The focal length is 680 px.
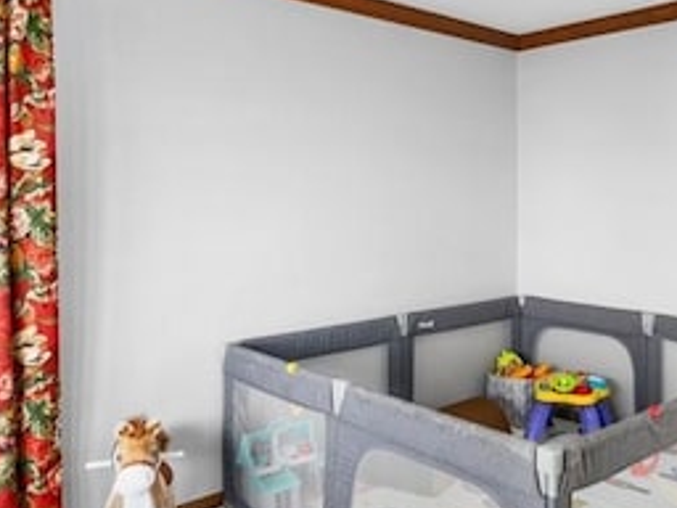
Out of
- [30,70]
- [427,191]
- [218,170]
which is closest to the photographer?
[30,70]

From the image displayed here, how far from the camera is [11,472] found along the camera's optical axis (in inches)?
107

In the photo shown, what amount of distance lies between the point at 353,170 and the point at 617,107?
1483 mm

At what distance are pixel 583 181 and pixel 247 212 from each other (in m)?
1.85

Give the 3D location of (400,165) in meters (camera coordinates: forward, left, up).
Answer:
(3.64, -0.36, 0.48)

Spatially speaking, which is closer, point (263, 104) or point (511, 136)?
point (263, 104)

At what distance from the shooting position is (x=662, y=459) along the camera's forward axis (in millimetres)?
1982

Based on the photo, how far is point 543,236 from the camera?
3.99 m

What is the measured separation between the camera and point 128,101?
293 centimetres

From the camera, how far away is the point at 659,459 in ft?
6.46

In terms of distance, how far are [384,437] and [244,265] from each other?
1268 millimetres

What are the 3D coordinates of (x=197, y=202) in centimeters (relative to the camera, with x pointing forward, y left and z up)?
(309, 54, 23)

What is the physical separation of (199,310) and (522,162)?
83.3 inches

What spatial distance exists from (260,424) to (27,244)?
1.05 meters

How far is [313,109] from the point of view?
3.33m

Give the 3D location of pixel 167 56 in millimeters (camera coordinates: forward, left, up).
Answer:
(2981, 643, 813)

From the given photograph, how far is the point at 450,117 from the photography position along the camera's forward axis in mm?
3798

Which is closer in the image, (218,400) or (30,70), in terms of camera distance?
(30,70)

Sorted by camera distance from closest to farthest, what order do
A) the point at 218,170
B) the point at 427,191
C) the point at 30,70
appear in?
1. the point at 30,70
2. the point at 218,170
3. the point at 427,191

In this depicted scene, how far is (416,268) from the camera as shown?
3.72 meters

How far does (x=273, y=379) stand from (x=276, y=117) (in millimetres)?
1194

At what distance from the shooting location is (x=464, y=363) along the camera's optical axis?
3891 mm

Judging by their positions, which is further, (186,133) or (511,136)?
(511,136)
